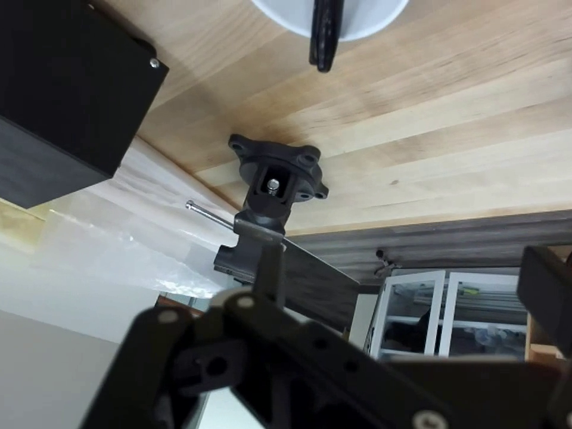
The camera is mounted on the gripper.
Estimate depth: the black marker. Report lengths in cm. Round it. Answer: The depth is 23 centimeters.
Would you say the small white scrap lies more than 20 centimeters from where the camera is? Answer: I can't answer that: there isn't a small white scrap in the photo.
What's the camera depth reading for the small dark vise (cm)? Round it. Answer: Looks like 52 centimeters.
Locate a large black box with one point. Answer: column 39, row 89
Guess how far the spot at pixel column 88, row 189 is from the lens. Report lengths in cm. Round it. Answer: Its depth is about 77 centimeters.
Tell me which of the spot at pixel column 152, row 39 and the spot at pixel column 409, row 25 is more distant from the lens. Answer: The spot at pixel column 152, row 39 is further.
